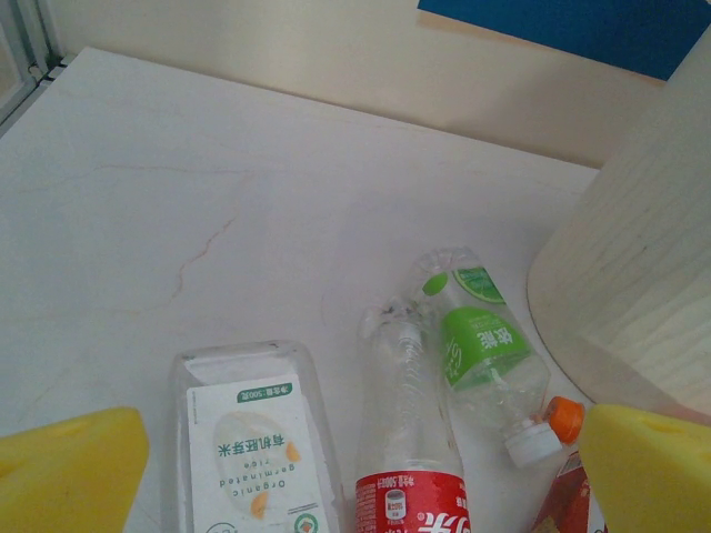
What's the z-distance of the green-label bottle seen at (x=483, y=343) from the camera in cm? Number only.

29.3

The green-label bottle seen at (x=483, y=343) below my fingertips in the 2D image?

no

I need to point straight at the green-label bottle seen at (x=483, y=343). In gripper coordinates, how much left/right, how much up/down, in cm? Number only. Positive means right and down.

8.3, 10.2

